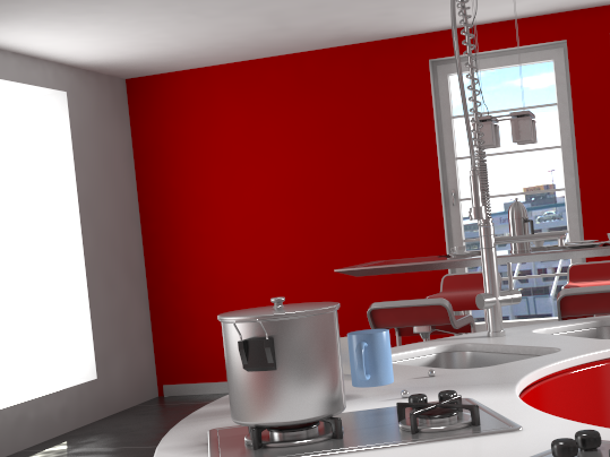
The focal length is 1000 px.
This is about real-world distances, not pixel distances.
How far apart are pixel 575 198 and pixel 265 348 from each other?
6138 millimetres

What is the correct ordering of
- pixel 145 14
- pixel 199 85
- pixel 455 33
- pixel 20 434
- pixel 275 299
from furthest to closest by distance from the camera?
pixel 199 85
pixel 20 434
pixel 145 14
pixel 455 33
pixel 275 299

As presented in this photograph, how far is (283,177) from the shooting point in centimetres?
784

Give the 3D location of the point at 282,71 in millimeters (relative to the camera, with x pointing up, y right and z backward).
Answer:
(1207, -171, -7820)

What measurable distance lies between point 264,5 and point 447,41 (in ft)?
5.95

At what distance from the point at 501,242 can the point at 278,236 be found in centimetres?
531

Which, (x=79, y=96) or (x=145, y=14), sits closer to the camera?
(x=145, y=14)

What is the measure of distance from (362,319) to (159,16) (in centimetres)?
280

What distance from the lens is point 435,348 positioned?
100 inches

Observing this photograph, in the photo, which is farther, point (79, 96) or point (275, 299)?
point (79, 96)

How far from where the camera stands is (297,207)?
7.81 metres

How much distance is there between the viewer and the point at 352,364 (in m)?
1.87

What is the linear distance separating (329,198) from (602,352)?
18.4 feet

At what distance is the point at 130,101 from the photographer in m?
8.26

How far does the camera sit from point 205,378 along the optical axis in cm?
810

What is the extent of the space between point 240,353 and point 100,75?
6743 mm

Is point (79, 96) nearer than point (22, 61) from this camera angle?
No

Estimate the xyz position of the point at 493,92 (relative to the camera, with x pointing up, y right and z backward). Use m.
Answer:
(1.01, 1.40, -7.42)

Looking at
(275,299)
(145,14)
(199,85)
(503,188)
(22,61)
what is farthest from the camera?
(199,85)

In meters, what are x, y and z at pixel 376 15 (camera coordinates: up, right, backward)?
(1.41, 0.47, -6.69)

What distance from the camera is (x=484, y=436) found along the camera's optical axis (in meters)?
1.42

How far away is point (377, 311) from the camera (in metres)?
4.62

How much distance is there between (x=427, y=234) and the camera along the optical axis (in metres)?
7.48
